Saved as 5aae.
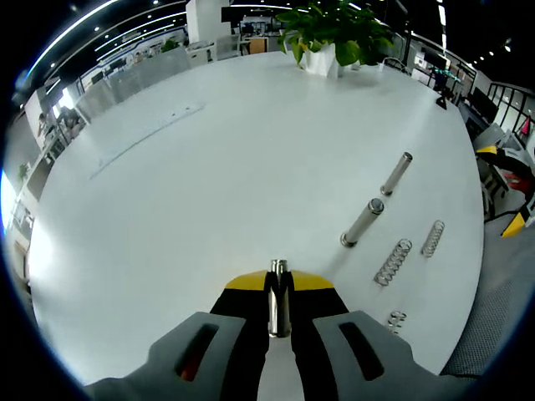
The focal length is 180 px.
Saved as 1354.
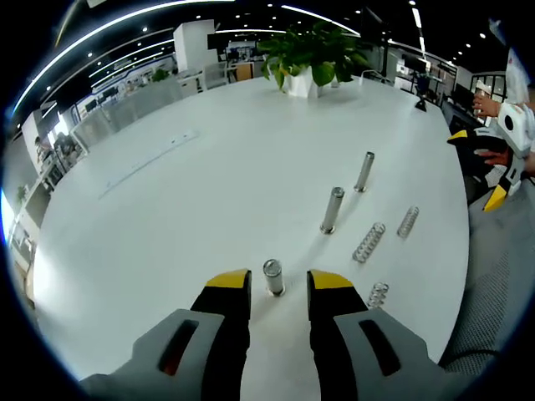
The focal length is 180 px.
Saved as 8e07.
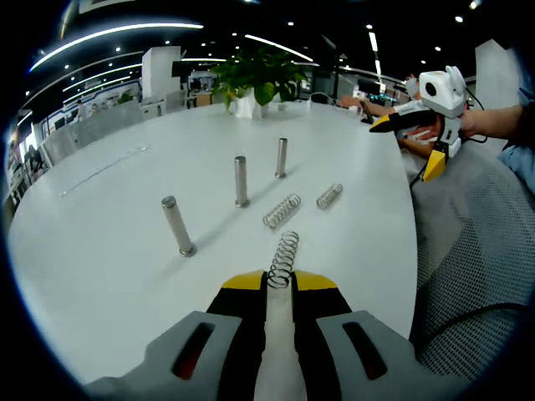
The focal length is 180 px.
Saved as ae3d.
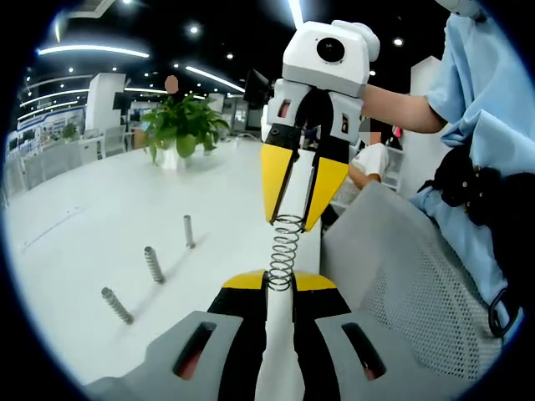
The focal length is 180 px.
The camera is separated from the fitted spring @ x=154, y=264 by 170 mm.
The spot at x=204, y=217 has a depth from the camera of 355 mm.
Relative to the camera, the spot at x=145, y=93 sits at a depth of 3745 mm.
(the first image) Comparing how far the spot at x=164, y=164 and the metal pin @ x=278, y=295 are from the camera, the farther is the spot at x=164, y=164.
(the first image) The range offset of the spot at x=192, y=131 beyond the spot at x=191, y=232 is 106 mm.
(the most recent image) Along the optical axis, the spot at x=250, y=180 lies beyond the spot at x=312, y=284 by 538 mm.
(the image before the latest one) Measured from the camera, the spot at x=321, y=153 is 365 mm away.
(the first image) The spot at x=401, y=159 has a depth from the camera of 142 mm.
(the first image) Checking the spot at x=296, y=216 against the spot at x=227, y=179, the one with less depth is the spot at x=296, y=216.
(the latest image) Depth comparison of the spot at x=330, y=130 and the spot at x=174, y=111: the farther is the spot at x=174, y=111.
